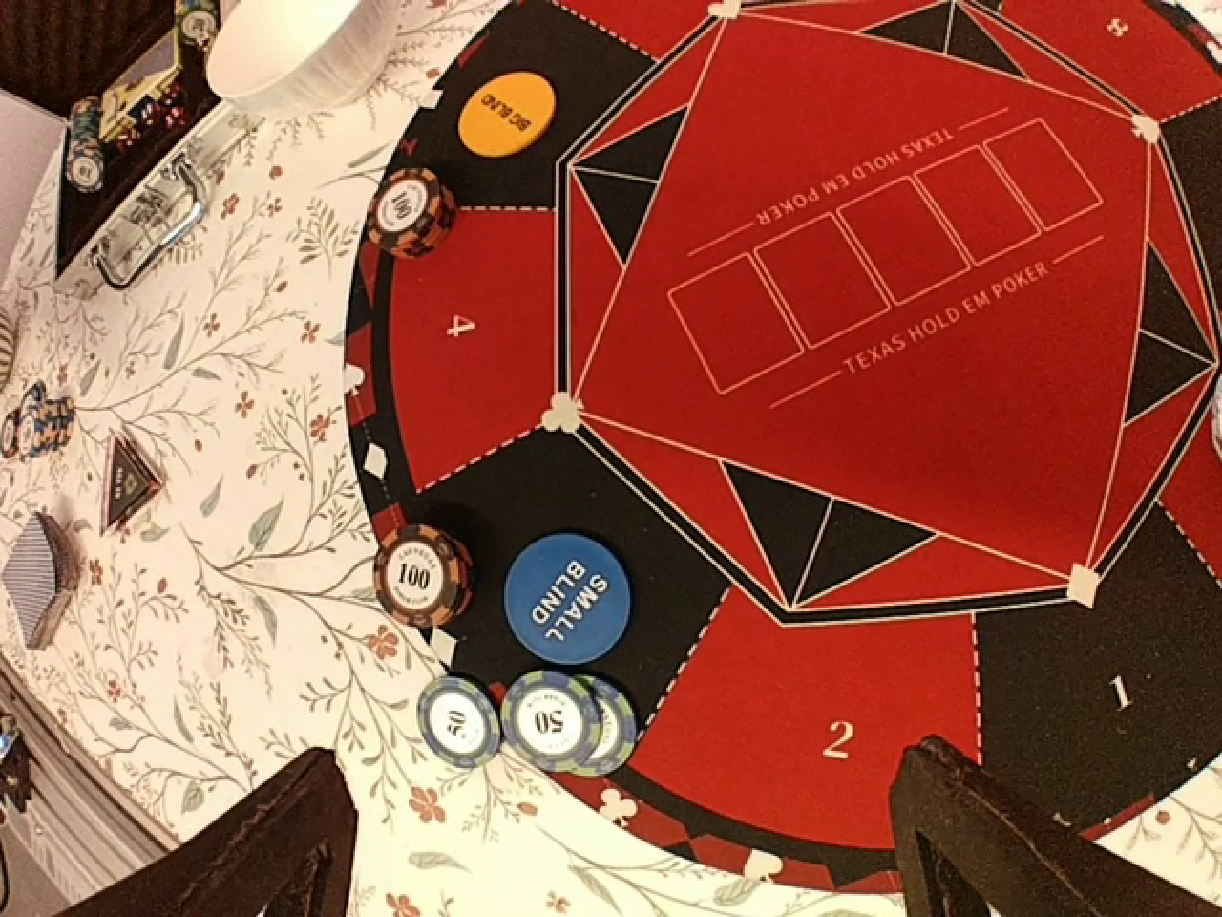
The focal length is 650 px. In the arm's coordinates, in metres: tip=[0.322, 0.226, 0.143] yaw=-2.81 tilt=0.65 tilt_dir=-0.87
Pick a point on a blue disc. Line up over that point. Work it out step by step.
Blue disc: at (566, 587)
Spot straight below the gripper: (720, 659)
Offset right in the image ≈ -0.055 m
Offset up in the image ≈ 0.026 m
Image right, in the arm's axes = (cos(yaw), sin(yaw)) = (cos(-2.81), sin(-2.81)) = (-0.946, -0.326)
Image up, in the arm's axes = (-sin(yaw), cos(yaw)) = (0.326, -0.946)
Move = offset right * image right + offset up * image up = -0.055 * (-0.946, -0.326) + 0.026 * (0.326, -0.946) = (0.061, -0.007) m
New position = tip + move = (0.322, 0.226) + (0.061, -0.007) = (0.383, 0.219) m
Distance to move = sqrt(0.061^2 + (-0.007)^2) = 0.061 m
Lined up already (within 0.02 m)? 0.061 >= 0.02, so no
